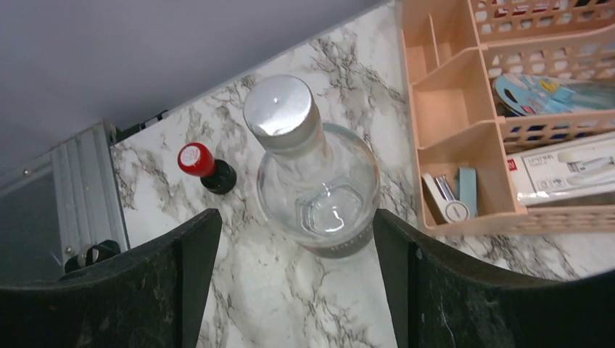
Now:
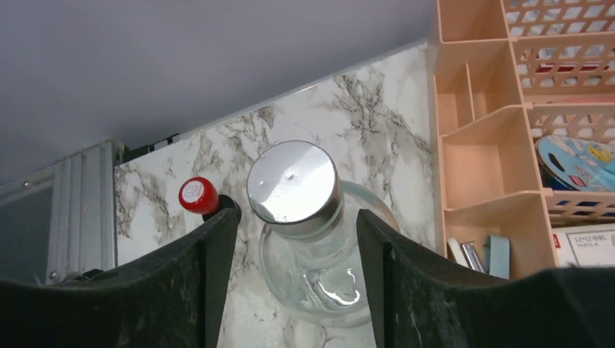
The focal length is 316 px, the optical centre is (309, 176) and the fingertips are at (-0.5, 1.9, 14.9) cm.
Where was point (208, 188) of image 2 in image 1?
[204, 152]
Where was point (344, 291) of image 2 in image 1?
[331, 218]
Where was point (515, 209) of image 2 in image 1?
[478, 142]
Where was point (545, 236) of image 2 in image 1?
[501, 161]
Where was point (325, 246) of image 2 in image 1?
[311, 164]
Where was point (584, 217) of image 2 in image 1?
[537, 141]
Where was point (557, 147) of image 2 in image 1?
[512, 83]
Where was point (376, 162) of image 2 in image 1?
[355, 115]
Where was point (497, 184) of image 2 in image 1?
[463, 122]
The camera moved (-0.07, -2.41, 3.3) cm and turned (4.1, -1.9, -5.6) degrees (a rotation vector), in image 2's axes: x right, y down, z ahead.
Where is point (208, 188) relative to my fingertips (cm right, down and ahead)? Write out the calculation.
Same point in image 1: (204, 152)
Lens distortion: small
Without the rotation = (204, 152) rotated by (-4.1, 1.9, 5.6) degrees = (218, 165)
Parallax in y = 165 - 188 = -23 px
Pixels from centre = 165 - 176 = -11 px
Depth = (focal length * move down - pixels from centre * move ahead) / parallax = (316 * (-2.41) - (-11) * 3.3) / (-23) = (-761.56 - (-36.3)) / (-23) = -725.26 / (-23) = 31.5 cm
Right of the camera = (x - centre x) * depth / focal length = (208 - 309) * 31.5 / 316 = -10.1 cm
Down from the camera = (y - centre y) * depth / focal length = (188 - 176) * 31.5 / 316 = 1.2 cm
Offset = (right, down, depth) - fingertips = (-10.1, 1.2, 31.5) - (-0.5, 1.9, 14.9) = (-9.6, -0.7, 16.6) cm
Is that point where the fingertips would close? no
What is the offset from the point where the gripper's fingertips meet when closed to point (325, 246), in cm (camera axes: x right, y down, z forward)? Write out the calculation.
Same point in image 1: (311, 164)
Lens distortion: small
Without the rotation = (311, 164) rotated by (-4.1, 1.9, 5.6) degrees = (322, 187)
Parallax in y = 187 - 246 = -59 px
Pixels from centre = 187 - 176 = 11 px
Depth = (focal length * move down - pixels from centre * move ahead) / parallax = (316 * (-2.41) - 11 * 3.3) / (-59) = (-761.56 - 36.3) / (-59) = -797.86 / (-59) = 13.5 cm
Right of the camera = (x - centre x) * depth / focal length = (325 - 309) * 13.5 / 316 = 0.7 cm
Down from the camera = (y - centre y) * depth / focal length = (246 - 176) * 13.5 / 316 = 3.0 cm
Offset = (right, down, depth) - fingertips = (0.7, 3.0, 13.5) - (-0.5, 1.9, 14.9) = (1.2, 1.1, -1.4) cm
Is that point where the fingertips would close? yes
